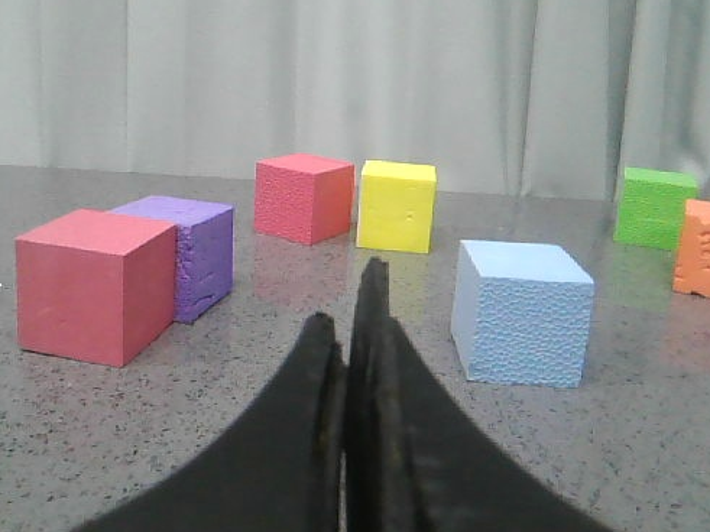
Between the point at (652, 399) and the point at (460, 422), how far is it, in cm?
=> approx. 33.1 centimetres
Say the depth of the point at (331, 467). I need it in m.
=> approx. 0.084 metres
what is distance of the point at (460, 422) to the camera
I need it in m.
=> approx. 0.083 metres
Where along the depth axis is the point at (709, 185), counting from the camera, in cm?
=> approx. 81.0 centimetres
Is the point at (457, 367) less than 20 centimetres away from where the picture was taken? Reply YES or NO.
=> NO
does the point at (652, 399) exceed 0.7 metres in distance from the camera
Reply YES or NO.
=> NO
